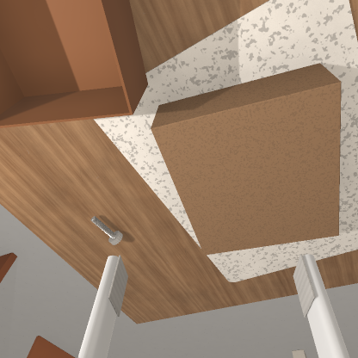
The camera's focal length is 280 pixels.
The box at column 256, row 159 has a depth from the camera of 9.8 inches.
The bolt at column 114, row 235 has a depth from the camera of 15.6 inches.
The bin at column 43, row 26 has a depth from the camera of 9.5 inches.
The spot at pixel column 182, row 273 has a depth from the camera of 18.2 inches.
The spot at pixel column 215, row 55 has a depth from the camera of 9.6 inches.
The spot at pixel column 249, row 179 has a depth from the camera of 10.4 inches.
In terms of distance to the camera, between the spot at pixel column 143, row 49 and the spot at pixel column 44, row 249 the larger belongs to the spot at pixel column 44, row 249.
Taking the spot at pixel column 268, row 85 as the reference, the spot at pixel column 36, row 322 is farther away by 83.6 inches.
